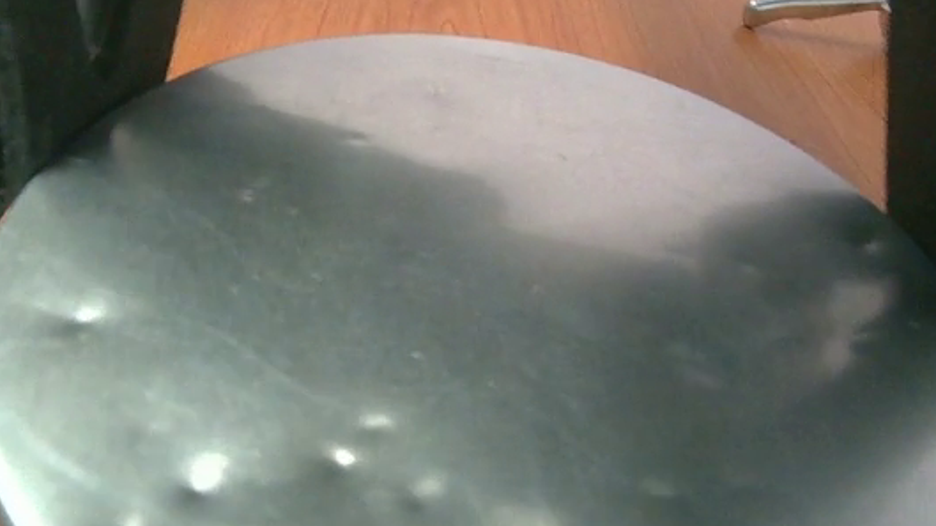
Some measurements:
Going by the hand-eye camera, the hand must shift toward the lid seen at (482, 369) up.
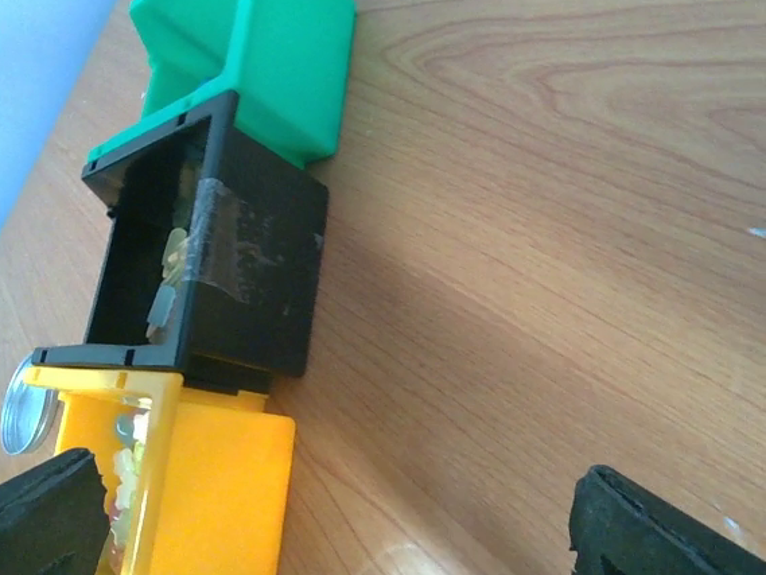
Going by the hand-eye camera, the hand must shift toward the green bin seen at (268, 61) up.
